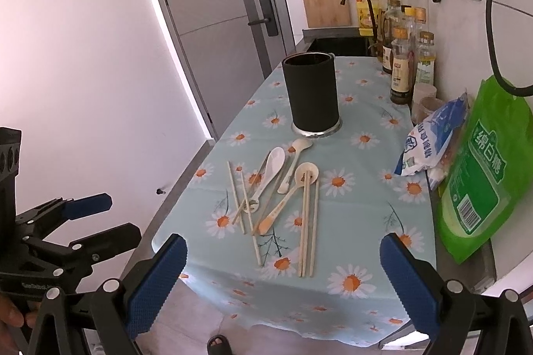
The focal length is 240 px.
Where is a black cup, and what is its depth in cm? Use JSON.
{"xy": [308, 73], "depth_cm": 42.5}
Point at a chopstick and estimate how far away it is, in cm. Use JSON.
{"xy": [228, 162], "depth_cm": 51.2}
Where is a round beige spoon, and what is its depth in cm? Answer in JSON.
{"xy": [300, 145], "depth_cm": 49.0}
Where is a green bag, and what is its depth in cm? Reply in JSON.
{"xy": [470, 208], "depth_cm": 22.2}
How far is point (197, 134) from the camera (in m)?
2.05
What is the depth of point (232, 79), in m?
1.69
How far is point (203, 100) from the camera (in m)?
1.89
